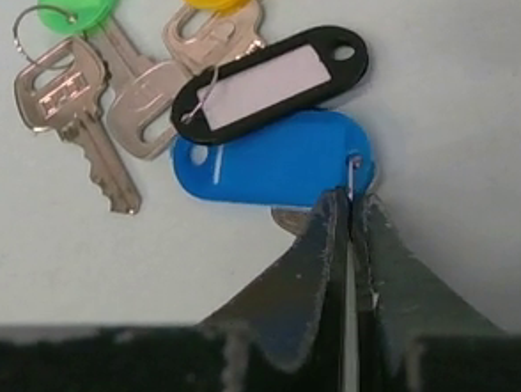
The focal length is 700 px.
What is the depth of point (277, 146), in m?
0.159
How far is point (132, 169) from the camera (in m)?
0.169
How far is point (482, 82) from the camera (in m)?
0.160
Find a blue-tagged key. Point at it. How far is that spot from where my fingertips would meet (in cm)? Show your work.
Where the fingertips would meet: pixel (351, 208), depth ≈ 14.9 cm
Blue-tagged key: pixel (264, 165), depth ≈ 15.8 cm
Ahead = object depth - fingertip depth = 15.8 - 14.9 = 0.9 cm
Right of the fingertips ≈ -2.0 cm
Down from the fingertips ≈ -0.9 cm
Straight-line distance = √(ahead² + right² + down²) = √(0.9² + (-2.0)² + (-0.9)²) = 2.4 cm
